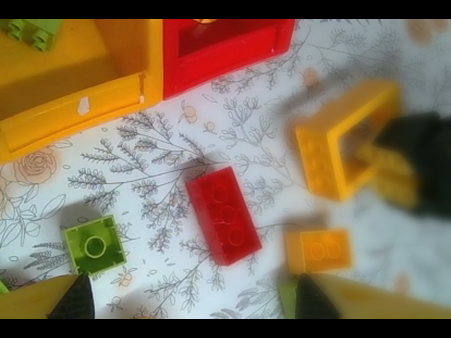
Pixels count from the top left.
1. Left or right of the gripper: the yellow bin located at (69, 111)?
It's left for the yellow bin located at (69, 111).
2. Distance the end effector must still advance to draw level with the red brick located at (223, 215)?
Close to 17.9 cm.
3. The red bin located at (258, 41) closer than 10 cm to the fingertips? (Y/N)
N.
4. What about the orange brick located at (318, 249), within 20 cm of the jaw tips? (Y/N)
N.
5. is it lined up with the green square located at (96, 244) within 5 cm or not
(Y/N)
N.
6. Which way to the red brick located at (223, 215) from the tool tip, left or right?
Right, judging by the image.
